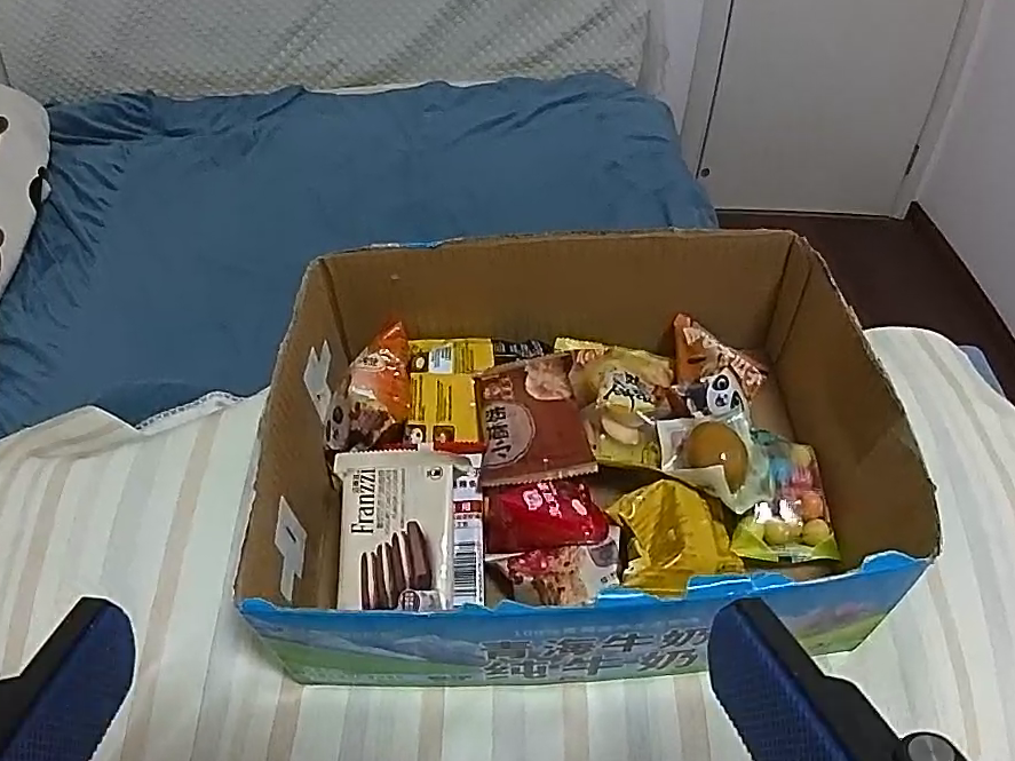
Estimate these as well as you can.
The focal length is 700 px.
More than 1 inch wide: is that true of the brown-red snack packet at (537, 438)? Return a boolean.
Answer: true
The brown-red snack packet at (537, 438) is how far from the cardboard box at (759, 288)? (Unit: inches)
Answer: Around 8.0 inches, point to point.
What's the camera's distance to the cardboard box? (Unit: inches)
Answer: The depth is 17.6 inches.
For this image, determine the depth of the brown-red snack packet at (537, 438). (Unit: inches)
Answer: The brown-red snack packet at (537, 438) sits about 15.7 inches away.
